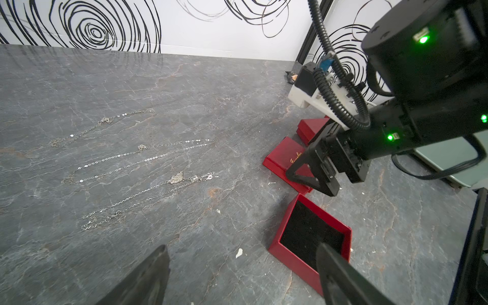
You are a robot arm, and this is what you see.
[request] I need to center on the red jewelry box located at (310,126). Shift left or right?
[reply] Right
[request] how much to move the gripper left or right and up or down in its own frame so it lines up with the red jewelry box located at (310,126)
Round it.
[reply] Right by 0.15 meters, then down by 0.03 meters
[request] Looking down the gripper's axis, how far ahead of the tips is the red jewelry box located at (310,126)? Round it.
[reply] 0.29 meters
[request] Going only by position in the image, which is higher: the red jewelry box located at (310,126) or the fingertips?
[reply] The red jewelry box located at (310,126)
